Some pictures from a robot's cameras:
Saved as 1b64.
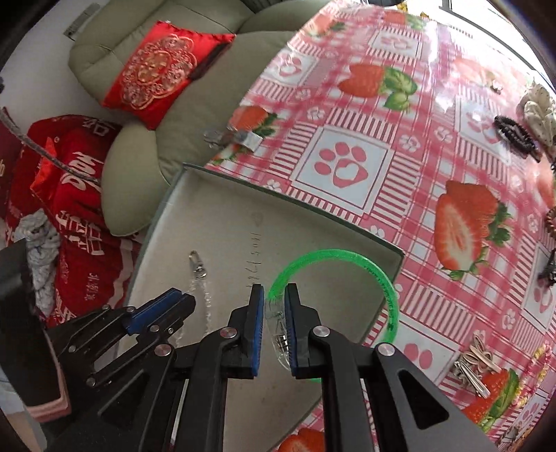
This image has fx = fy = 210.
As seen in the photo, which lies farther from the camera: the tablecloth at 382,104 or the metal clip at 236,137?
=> The metal clip.
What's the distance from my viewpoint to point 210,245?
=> 20 centimetres.
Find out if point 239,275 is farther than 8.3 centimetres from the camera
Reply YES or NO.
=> YES.
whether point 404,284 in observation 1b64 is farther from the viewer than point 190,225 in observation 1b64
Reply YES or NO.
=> NO.
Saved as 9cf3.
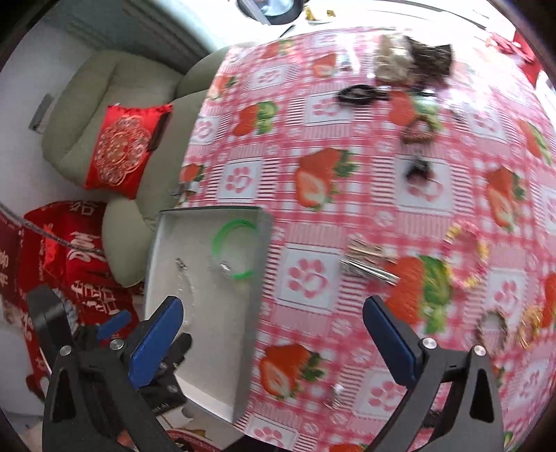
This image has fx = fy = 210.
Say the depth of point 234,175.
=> 32 centimetres.
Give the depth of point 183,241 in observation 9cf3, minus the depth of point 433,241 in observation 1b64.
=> 20 centimetres.
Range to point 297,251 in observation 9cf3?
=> 25 centimetres.
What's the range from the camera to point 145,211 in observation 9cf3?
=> 61 centimetres.
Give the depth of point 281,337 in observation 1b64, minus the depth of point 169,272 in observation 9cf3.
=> -21 centimetres.
